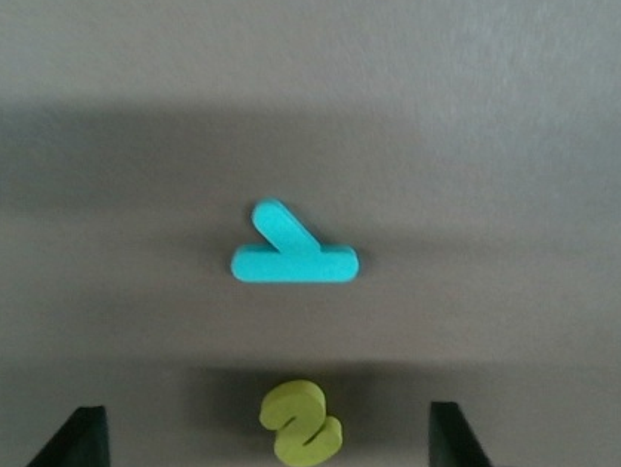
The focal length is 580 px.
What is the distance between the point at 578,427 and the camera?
7.21 inches

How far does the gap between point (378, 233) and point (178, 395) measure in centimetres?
7.9

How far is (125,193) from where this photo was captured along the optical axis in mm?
164

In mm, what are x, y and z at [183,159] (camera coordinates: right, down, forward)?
(-36, -21, 162)

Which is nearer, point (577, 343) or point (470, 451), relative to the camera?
point (470, 451)

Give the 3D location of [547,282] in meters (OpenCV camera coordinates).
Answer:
(0.070, 0.014, 0.172)

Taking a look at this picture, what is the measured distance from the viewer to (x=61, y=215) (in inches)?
6.52

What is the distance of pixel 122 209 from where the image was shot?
0.543 ft

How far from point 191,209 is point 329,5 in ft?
0.23

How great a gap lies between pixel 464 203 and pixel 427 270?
0.02 meters

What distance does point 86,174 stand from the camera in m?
0.16

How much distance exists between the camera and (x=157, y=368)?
0.582 feet

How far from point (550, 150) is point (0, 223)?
16.0 cm

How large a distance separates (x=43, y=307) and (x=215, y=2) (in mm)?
103

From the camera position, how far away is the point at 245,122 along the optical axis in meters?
0.16

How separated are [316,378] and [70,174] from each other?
0.10 m

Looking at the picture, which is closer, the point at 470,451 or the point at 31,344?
the point at 470,451

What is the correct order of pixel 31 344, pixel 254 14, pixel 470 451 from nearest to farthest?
1. pixel 470 451
2. pixel 254 14
3. pixel 31 344

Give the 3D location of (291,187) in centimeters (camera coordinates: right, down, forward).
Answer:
(-0.6, -1.3, 16.4)

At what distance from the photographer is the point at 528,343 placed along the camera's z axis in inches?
6.94

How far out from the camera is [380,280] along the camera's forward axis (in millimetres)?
171

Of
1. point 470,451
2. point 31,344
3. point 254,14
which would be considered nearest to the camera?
point 470,451

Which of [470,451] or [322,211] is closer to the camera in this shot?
[470,451]
